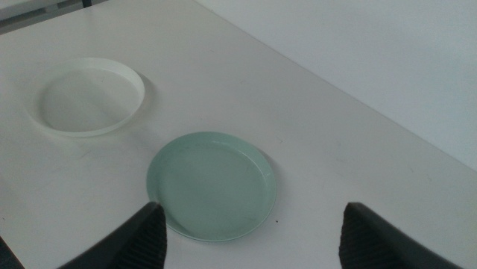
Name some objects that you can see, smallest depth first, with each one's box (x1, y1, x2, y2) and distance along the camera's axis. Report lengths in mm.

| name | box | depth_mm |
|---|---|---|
| green plate | [147, 132, 276, 241] | 499 |
| white plate | [29, 58, 145, 137] | 591 |

